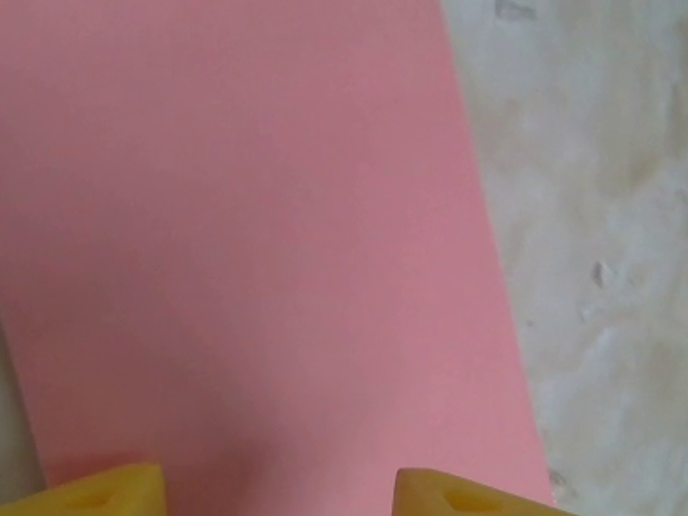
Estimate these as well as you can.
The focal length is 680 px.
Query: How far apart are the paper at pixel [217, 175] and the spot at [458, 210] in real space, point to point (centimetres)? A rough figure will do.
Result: 6
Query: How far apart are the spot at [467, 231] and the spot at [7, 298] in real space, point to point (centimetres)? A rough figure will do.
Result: 9
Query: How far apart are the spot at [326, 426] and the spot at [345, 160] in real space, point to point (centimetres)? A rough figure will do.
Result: 5
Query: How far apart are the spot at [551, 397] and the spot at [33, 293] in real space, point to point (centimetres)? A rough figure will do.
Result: 13
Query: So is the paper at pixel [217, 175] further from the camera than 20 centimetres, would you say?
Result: no
